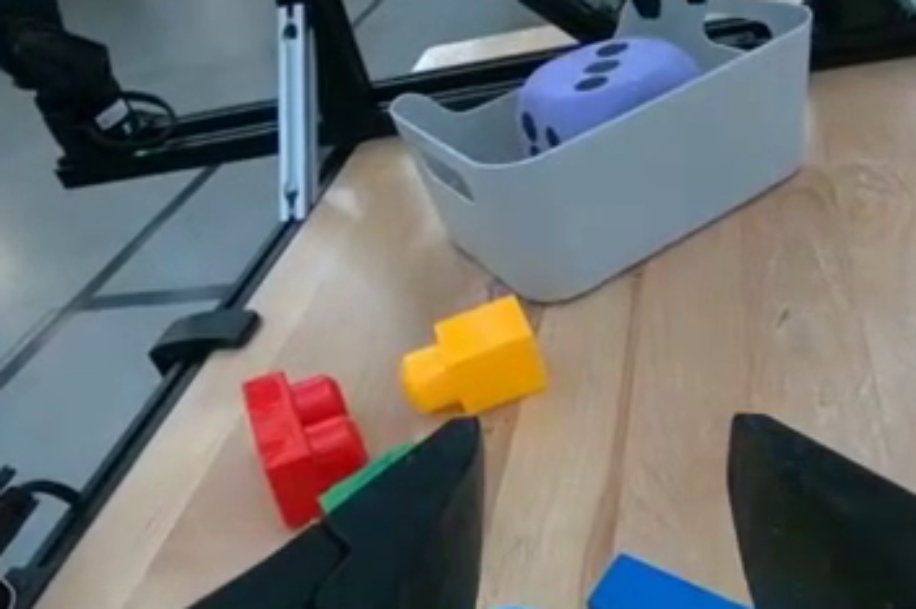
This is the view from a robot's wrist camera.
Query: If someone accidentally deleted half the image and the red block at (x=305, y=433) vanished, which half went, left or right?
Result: left
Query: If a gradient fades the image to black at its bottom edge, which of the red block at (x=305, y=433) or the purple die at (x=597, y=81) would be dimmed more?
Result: the red block
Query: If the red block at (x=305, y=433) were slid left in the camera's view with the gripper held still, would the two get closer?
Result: no
